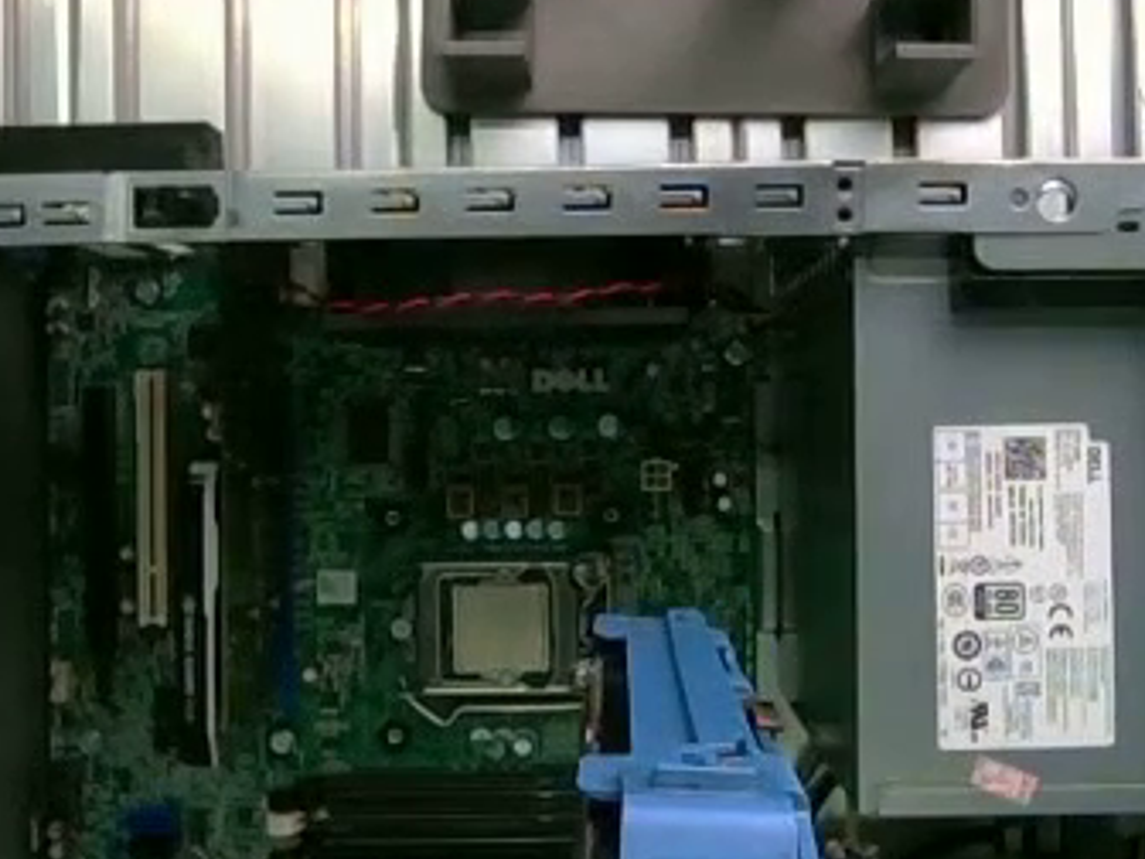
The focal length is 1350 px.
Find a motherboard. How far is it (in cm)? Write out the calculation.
Pixel: (345, 526)
Edges: (50, 622), (756, 627)
Span in the image = sqrt((756 - 50)**2 + (627 - 622)**2) = 706 px
Real span ~ 24.2 cm
Distance from the camera = focal length * real span / span in the image = 1350 * 24.2 / 706 = 46.3 cm
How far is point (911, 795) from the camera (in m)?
0.321
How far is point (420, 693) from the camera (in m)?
0.459
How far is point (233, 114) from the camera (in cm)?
47.7
